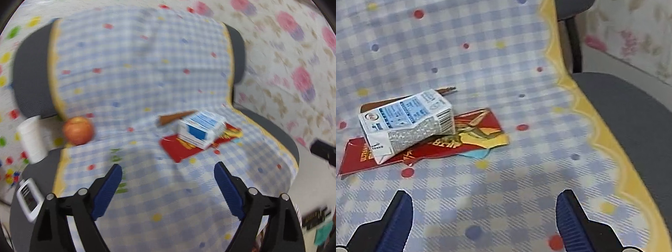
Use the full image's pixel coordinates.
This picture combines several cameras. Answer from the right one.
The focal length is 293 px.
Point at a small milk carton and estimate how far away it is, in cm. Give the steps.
Location: (409, 123)
Opposite edges: (366, 140), (451, 105)
Size in pixels = sqrt((451 - 366)^2 + (140 - 105)^2) = 92 px
True size: about 10.4 cm
Depth = focal length * true size / size in pixels = 293 * 10.4 / 92 = 33.1 cm
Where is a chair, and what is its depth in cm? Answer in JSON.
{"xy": [646, 123], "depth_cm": 31.2}
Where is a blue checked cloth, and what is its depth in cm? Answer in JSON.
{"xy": [394, 4], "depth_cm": 40.1}
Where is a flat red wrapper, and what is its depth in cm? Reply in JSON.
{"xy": [433, 149], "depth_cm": 32.9}
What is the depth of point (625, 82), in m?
0.39
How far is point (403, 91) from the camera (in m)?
0.48
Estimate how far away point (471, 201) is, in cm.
27.2
